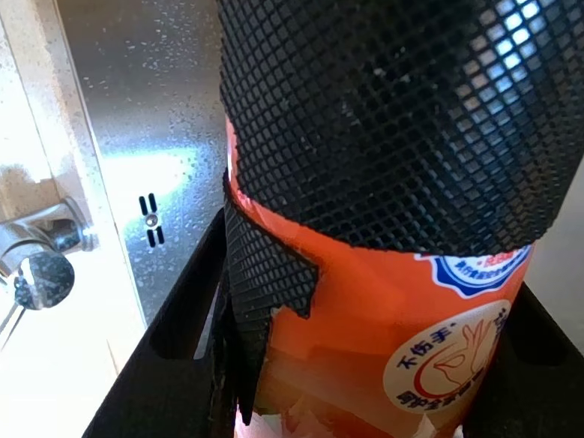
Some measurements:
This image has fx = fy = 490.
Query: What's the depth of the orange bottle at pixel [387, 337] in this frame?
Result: 74 mm
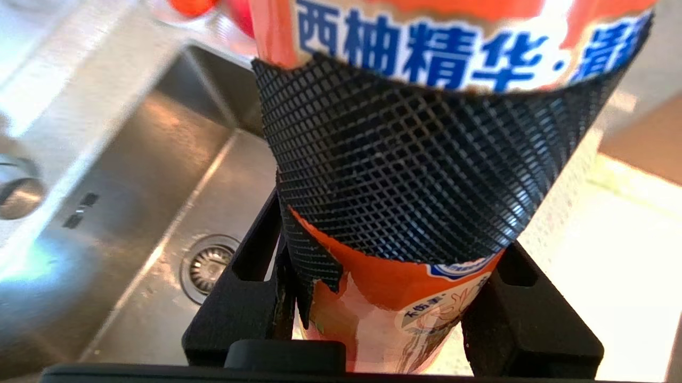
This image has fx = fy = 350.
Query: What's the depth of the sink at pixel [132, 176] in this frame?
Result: 480 mm
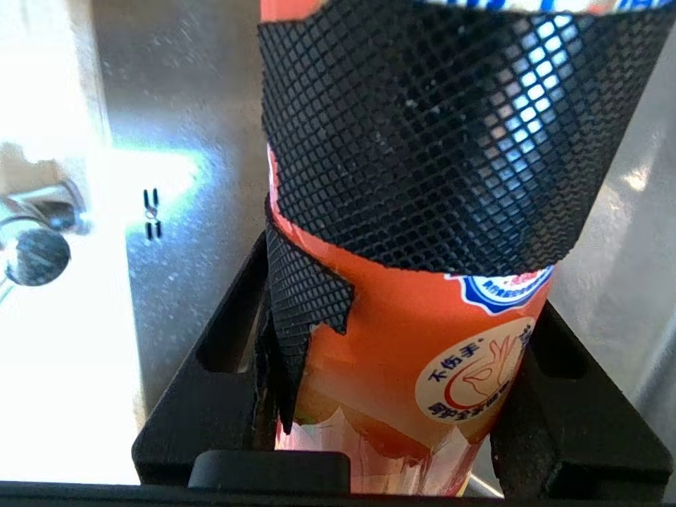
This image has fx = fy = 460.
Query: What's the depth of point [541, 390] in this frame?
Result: 84 mm
